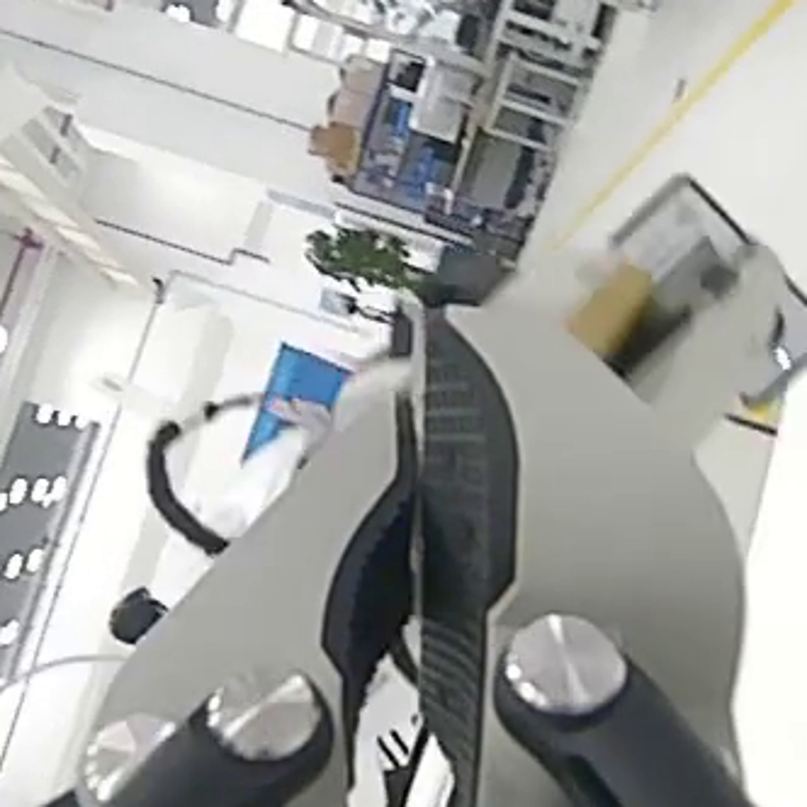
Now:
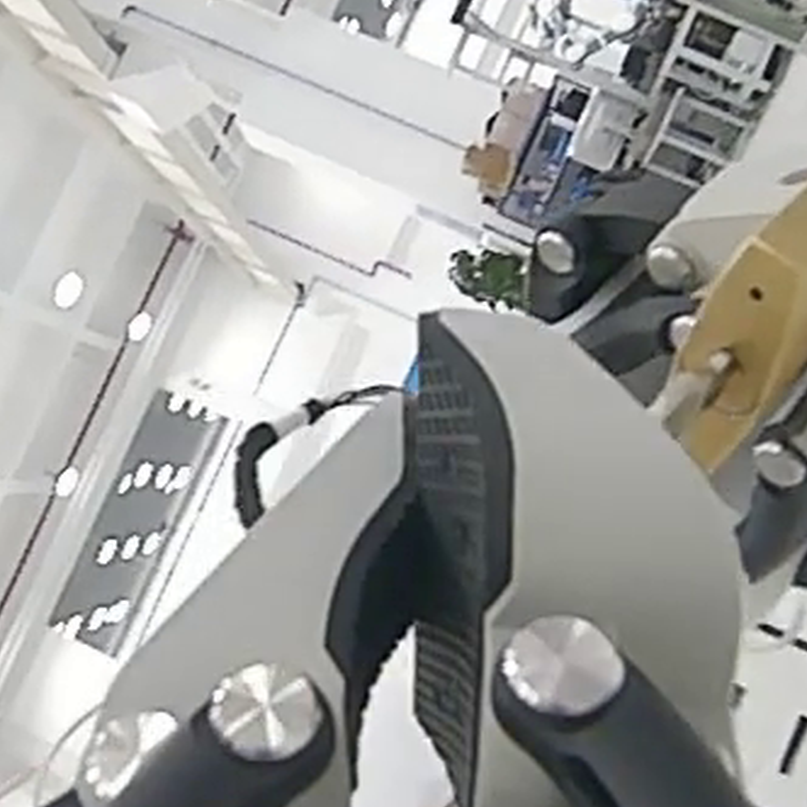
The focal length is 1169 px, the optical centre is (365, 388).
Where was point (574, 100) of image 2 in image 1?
[412, 72]
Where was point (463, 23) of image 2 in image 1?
[293, 3]
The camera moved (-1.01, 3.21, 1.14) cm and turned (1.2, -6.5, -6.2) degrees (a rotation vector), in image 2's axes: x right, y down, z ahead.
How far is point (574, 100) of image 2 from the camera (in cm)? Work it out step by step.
In image 1: (412, 72)
Lens distortion: small
Corrected for the turn = (412, 72) rotated by (-1.2, 6.5, 6.2) degrees = (578, 108)
Disparity in y = 108 − 100 = 8 px, too small to triangulate
Estimated depth ≈ 674.3 cm
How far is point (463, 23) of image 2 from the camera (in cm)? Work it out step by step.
In image 1: (293, 3)
Lens distortion: small
Corrected for the turn = (293, 3) rotated by (-1.2, 6.5, 6.2) degrees = (466, 31)
Disparity in y = 31 − 23 = 8 px, too small to triangulate
Estimated depth ≈ 708.5 cm
